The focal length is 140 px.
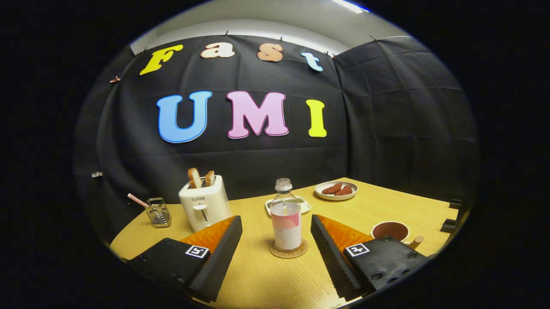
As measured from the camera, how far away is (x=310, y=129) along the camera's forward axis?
2.888 ft

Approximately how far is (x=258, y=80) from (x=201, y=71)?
0.357 m

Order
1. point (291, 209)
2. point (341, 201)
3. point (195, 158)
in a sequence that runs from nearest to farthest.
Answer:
point (291, 209)
point (341, 201)
point (195, 158)

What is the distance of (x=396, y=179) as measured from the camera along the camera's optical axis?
746mm

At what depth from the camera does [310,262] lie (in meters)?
0.211

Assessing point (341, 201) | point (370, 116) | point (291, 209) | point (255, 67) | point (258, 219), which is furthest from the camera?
point (370, 116)

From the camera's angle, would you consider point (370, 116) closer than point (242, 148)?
No

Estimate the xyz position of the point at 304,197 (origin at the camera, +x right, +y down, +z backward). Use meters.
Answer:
(0.108, 0.188, -0.597)

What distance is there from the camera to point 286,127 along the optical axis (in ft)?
2.620

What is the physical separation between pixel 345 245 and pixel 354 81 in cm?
134.7

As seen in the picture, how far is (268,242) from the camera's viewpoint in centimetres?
29.5

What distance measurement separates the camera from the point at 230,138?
25.82 inches

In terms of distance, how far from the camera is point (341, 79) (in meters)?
1.015

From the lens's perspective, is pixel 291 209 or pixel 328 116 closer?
pixel 291 209

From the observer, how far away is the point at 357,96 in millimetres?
937

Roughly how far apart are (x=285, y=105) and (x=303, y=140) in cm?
27.5

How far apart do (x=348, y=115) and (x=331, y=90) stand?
0.924 feet

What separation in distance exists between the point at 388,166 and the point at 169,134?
136.2cm

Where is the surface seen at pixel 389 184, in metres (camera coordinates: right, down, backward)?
(0.813, 0.205, -0.794)

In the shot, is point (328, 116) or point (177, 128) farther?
point (328, 116)

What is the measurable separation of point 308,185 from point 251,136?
50.4 centimetres

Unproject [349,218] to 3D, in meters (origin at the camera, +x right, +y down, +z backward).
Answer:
(0.224, 0.214, -0.375)

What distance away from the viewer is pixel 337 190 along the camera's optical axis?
59.9 centimetres
